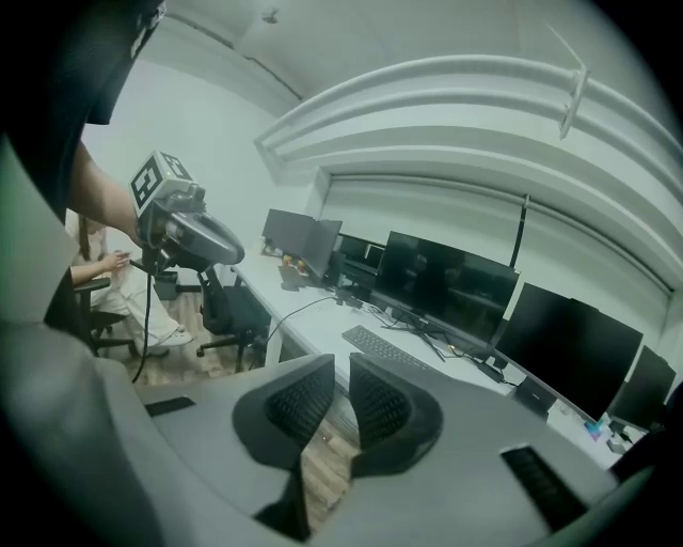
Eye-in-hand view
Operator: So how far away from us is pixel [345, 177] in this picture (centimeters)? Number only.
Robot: 155.8
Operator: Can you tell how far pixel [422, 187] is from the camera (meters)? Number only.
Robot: 1.123
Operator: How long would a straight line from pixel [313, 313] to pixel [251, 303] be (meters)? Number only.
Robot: 0.706
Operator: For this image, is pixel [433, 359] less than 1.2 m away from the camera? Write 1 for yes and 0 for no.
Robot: 1
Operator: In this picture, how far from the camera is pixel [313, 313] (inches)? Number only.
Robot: 27.2
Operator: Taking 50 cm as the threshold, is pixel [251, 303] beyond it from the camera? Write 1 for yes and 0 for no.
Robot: 1
